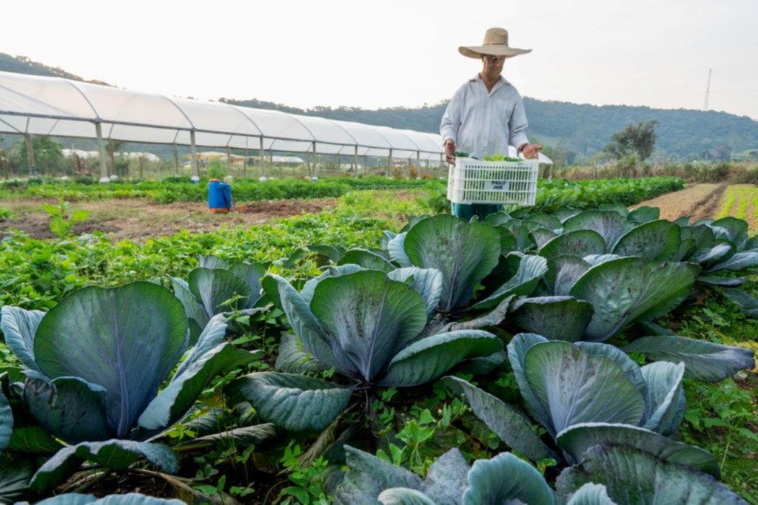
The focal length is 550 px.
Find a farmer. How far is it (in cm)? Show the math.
Pixel: (486, 113)
Endpoints: (468, 219), (497, 28)
Size in pixels = √((497 − 468)² + (219 − 28)²) = 193 px
True size ≈ 119.9 cm
Depth = focal length × true size / size in pixels = 550 × 119.9 / 193 = 341.7 cm
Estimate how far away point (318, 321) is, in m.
1.338
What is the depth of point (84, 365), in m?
1.193
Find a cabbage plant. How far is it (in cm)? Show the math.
Pixel: (356, 342)
Endpoints: (226, 390), (488, 333)
Size in pixels = √((488 − 226)² + (390 − 333)²) = 268 px
True size ≈ 63.3 cm
Depth = focal length × true size / size in pixels = 550 × 63.3 / 268 = 129.9 cm
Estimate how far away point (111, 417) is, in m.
1.220
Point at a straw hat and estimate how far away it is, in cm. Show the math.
Pixel: (493, 45)
Endpoints: (458, 49), (531, 49)
Size in pixels = 531 − 458 = 73 px
True size ≈ 43.5 cm
Depth = focal length × true size / size in pixels = 550 × 43.5 / 73 = 327.7 cm
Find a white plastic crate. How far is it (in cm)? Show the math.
Pixel: (493, 182)
Endpoints: (447, 182), (536, 182)
Size in pixels = 536 − 447 = 89 px
True size ≈ 46.3 cm
Depth = focal length × true size / size in pixels = 550 × 46.3 / 89 = 286.1 cm
